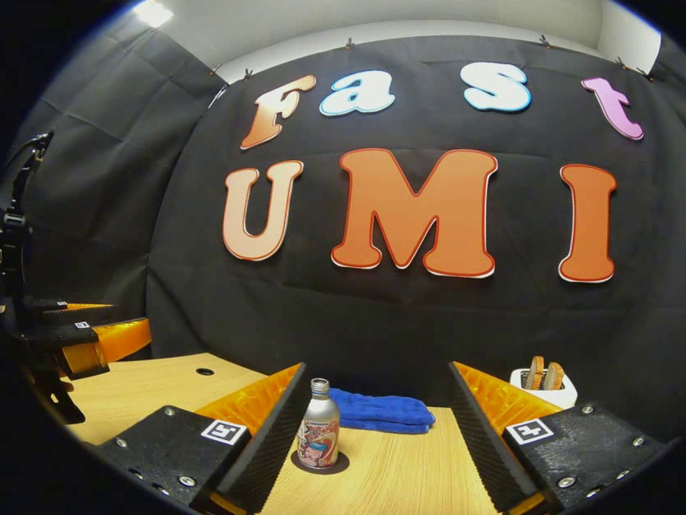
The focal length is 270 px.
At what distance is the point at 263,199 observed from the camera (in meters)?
0.66

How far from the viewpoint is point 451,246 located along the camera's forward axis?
46.6 cm

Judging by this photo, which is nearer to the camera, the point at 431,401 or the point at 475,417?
the point at 475,417

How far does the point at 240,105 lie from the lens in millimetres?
858

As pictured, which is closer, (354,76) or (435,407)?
(435,407)

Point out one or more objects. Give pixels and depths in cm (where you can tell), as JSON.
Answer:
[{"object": "dark round coaster", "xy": [338, 465]}, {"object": "white toaster", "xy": [544, 386], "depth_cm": 28.9}, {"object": "wooden counter", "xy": [391, 485]}, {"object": "folded blue cloth", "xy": [379, 411], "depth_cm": 44.1}]

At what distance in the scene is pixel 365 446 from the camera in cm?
34.4

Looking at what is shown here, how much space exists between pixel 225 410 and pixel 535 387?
44.6cm

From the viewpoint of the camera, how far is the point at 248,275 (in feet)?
2.15

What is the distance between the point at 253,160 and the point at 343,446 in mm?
830

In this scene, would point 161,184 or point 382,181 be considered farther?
point 161,184

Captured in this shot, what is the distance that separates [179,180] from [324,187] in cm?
64.5

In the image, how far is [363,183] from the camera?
0.55 m

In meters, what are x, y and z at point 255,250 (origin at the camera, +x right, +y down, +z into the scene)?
(-0.223, -0.018, 0.645)

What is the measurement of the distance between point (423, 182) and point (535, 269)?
0.30 metres

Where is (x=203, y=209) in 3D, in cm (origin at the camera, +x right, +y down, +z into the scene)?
(-44.5, -16.5, 73.3)

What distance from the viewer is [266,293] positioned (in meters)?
0.63

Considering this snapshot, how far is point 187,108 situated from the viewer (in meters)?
0.88
